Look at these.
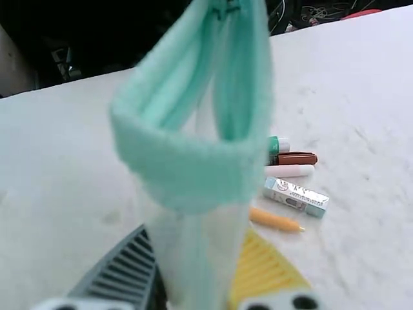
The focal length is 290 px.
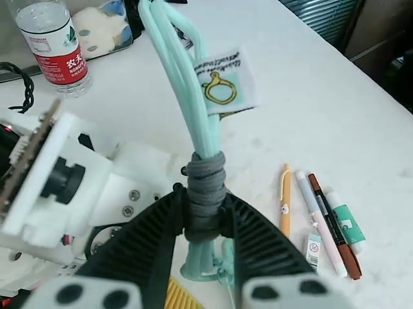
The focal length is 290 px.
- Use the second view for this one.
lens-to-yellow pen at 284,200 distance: 39.4 centimeters.
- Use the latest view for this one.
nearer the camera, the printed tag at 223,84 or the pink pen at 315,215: The printed tag.
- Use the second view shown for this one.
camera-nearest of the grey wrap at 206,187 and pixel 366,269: The grey wrap at 206,187.
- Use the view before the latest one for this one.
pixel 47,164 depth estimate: 34.5 centimeters.
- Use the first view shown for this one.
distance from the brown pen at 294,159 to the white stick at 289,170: 1.5 centimeters.
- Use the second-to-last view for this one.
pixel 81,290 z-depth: 8.4 centimeters.
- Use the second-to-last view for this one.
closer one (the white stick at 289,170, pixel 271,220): Pixel 271,220.
